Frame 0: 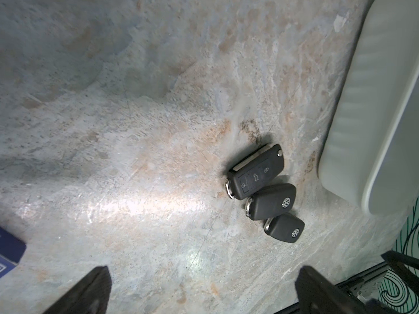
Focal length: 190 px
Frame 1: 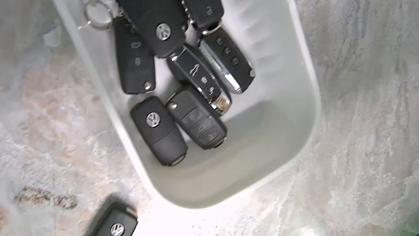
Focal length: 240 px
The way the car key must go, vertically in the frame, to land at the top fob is up.
